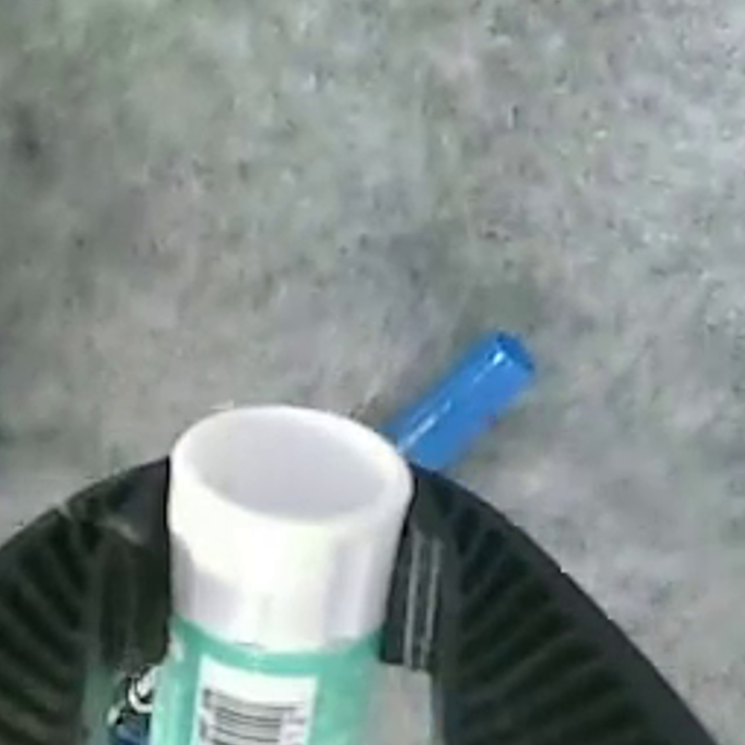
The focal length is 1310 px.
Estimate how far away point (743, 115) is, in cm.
18.8
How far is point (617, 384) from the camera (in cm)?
20.5
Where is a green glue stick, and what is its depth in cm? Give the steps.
Pixel: (284, 509)
Endpoints: (157, 695), (364, 711)
Span in the image = √((364 − 157)² + (711 − 695)²) = 208 px
Actual span ≈ 1.9 cm
Distance from the camera = focal length × actual span / span in the image = 1310 × 1.9 / 208 = 12.0 cm
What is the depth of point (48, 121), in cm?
19.5
